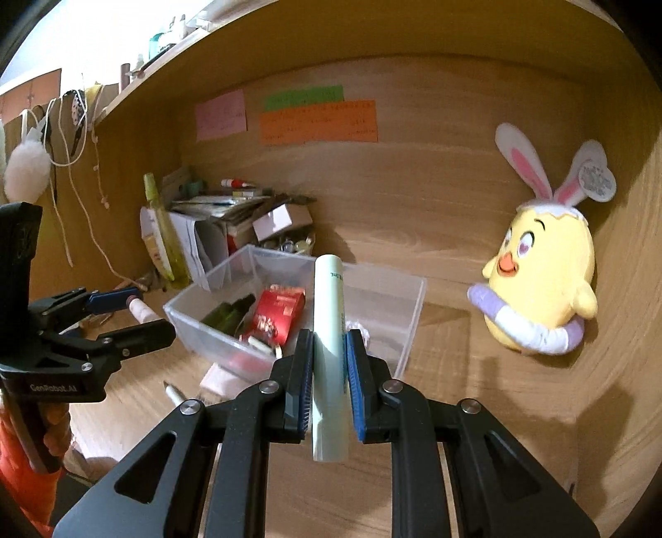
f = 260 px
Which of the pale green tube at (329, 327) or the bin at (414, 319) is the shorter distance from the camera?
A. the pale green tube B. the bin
A
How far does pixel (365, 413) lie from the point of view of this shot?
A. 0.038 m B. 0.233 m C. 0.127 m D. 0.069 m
D
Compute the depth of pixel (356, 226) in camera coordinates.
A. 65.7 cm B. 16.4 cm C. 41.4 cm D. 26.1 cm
C
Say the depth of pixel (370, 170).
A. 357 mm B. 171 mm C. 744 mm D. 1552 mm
A
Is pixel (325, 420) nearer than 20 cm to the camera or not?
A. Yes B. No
A
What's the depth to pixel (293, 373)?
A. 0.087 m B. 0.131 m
A
